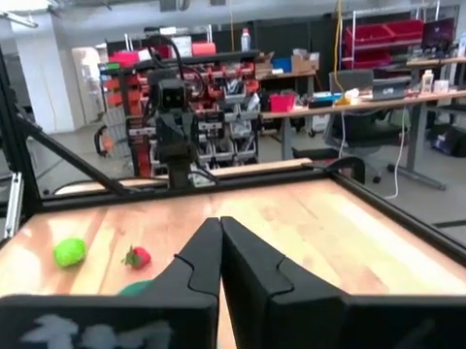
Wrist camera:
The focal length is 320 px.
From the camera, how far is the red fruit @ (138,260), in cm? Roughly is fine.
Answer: 49 centimeters
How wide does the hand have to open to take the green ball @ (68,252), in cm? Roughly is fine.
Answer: 5 centimeters
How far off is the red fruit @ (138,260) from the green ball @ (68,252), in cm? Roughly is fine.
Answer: 12 centimeters
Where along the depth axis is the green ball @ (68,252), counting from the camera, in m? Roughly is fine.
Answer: 0.51 meters
